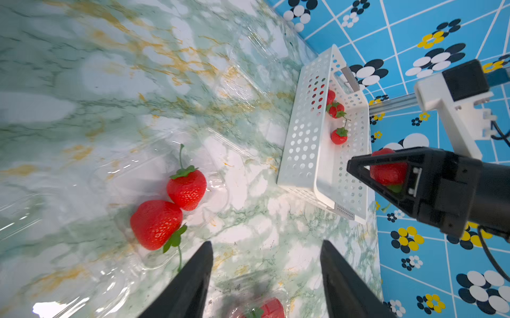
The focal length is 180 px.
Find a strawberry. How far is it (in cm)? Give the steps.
Pixel: (186, 186)
Edges: (174, 174), (206, 185)
Size in the image = √((206 - 174)² + (185 - 174)²) = 34 px
True size ≈ 3.4 cm
Distance = focal length × true size / size in the image = 180 × 3.4 / 34 = 18.0 cm
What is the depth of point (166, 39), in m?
0.214
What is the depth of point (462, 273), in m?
0.549
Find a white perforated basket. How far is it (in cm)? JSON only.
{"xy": [314, 176], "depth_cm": 25.5}
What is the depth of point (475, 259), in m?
0.535
